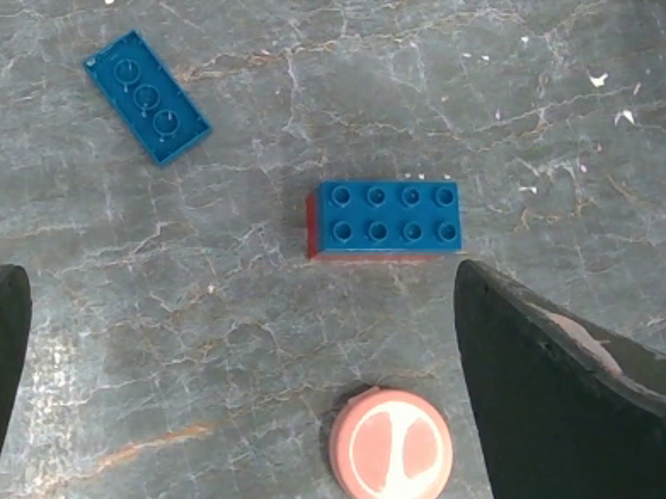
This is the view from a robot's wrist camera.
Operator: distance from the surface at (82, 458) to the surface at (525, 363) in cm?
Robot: 26.5 cm
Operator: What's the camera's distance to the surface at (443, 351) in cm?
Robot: 37.3 cm
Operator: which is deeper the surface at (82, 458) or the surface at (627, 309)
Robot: The surface at (627, 309)
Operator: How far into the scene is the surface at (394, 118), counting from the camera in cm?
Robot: 38.4 cm
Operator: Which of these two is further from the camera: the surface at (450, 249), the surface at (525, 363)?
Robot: The surface at (450, 249)
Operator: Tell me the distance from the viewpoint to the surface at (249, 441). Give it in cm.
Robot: 34.6 cm
